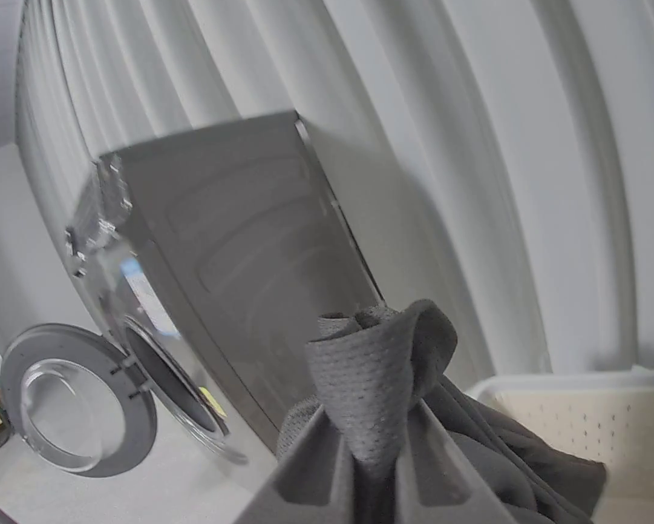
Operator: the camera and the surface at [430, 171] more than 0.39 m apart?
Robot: yep
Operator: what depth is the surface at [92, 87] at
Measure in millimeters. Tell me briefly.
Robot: The surface at [92, 87] appears at a camera distance of 1091 mm.
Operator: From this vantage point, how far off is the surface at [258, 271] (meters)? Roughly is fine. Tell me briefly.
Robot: The depth of the surface at [258, 271] is 0.49 m.
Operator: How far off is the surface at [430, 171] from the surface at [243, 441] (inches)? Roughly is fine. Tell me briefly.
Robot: The distance of the surface at [243, 441] from the surface at [430, 171] is about 22 in.
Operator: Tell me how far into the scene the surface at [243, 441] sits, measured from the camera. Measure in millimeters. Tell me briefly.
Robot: The distance from the camera to the surface at [243, 441] is 504 mm.
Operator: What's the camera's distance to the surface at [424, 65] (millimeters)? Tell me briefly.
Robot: The camera sees the surface at [424, 65] at a depth of 454 mm.
